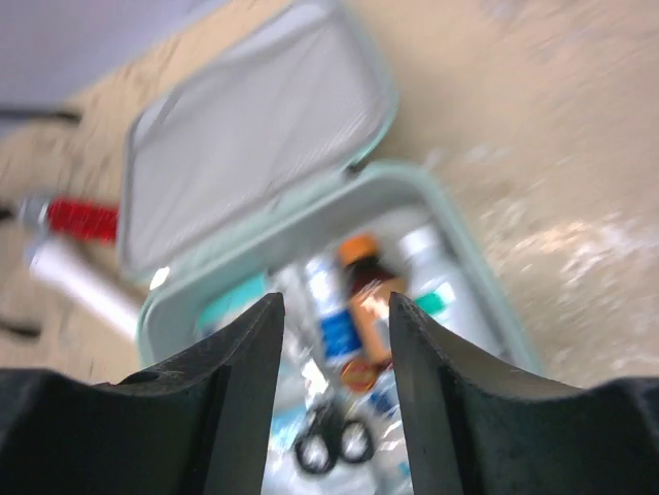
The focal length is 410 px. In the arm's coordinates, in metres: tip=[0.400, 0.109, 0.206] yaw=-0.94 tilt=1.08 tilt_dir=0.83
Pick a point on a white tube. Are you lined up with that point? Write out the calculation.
White tube: pixel (56, 262)
Going straight down, the gripper lands at: (419, 313)
Offset right in the picture ≈ -0.357 m
Offset up in the picture ≈ 0.052 m
Picture right, in the arm's axes = (cos(yaw), sin(yaw)) = (cos(-0.94), sin(-0.94)) = (0.590, -0.808)
Picture up, in the arm's axes = (-sin(yaw), cos(yaw)) = (0.808, 0.590)
Move = offset right × picture right + offset up × picture up = -0.357 × (0.590, -0.808) + 0.052 × (0.808, 0.590) = (-0.169, 0.319) m
Goal = tip + move = (0.400, 0.109) + (-0.169, 0.319) = (0.231, 0.428) m
Distance to move = √((-0.169)² + 0.319²) = 0.361 m
Lined up (within 0.02 m)? 0.361 ≥ 0.02, so no
